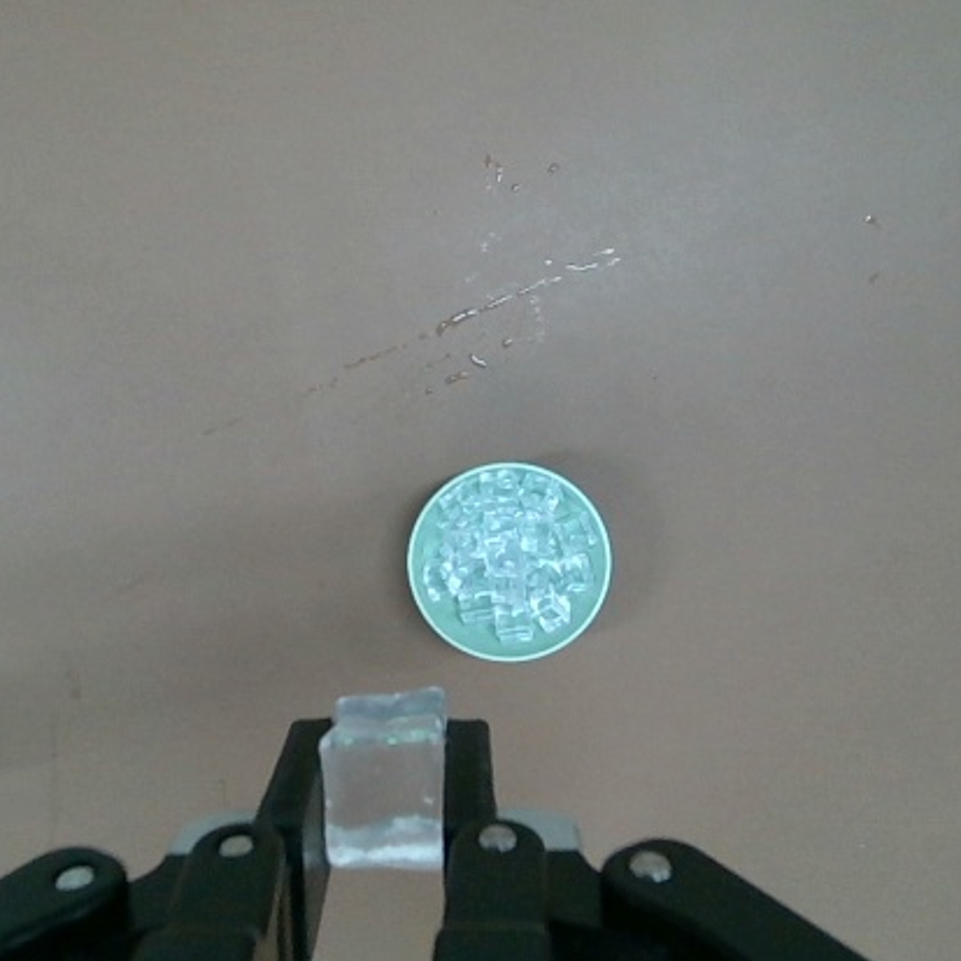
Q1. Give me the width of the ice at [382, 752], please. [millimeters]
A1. 19 mm.

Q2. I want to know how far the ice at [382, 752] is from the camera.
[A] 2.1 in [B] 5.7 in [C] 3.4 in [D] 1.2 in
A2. [B] 5.7 in

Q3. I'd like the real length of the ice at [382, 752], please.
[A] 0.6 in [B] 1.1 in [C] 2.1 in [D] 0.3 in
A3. [B] 1.1 in

